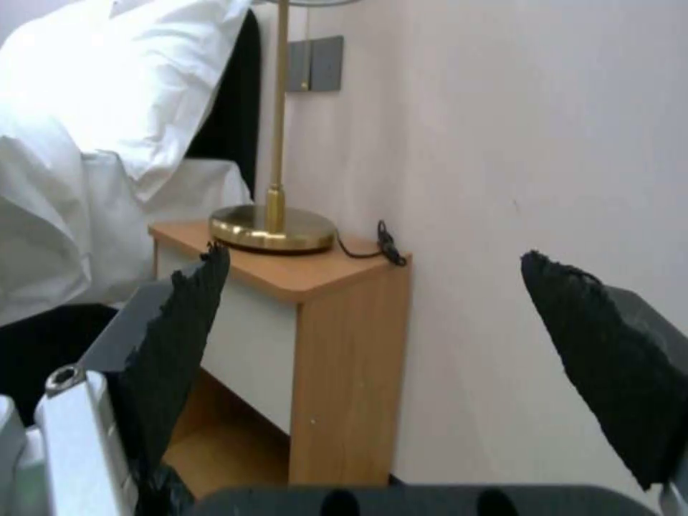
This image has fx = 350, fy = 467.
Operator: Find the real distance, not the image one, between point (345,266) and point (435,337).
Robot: 254 millimetres
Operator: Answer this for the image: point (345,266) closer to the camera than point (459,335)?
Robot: yes
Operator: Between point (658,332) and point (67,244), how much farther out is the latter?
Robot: 435 millimetres
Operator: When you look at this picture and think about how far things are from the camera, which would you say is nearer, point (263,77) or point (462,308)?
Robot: point (462,308)
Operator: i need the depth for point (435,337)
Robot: 693 millimetres
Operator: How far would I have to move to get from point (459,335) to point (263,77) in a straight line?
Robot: 693 millimetres
